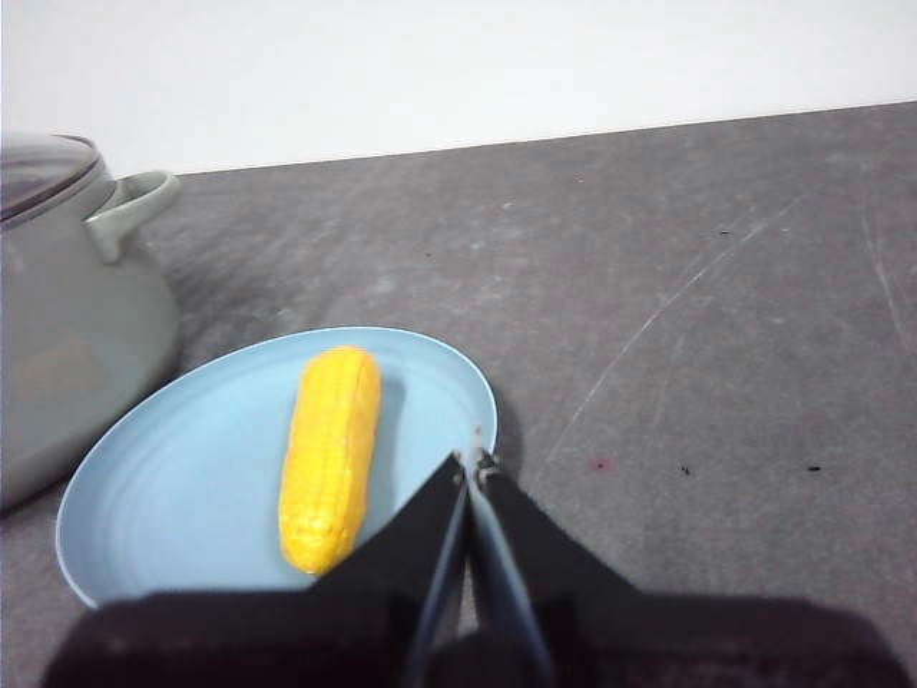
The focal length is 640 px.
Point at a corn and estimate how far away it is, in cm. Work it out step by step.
Position in the image: (330, 456)
Edge pixels: (286, 454), (370, 465)
Apparent size = sqrt((370 - 286)**2 + (465 - 454)**2) = 85 px
Actual size ~ 3.7 cm
Distance from the camera = focal length * actual size / apparent size = 640 * 3.7 / 85 = 27.9 cm
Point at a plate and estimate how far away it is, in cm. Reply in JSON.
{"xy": [156, 486], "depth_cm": 31.8}
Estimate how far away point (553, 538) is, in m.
0.093
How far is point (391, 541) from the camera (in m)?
0.091
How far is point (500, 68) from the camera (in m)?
0.710
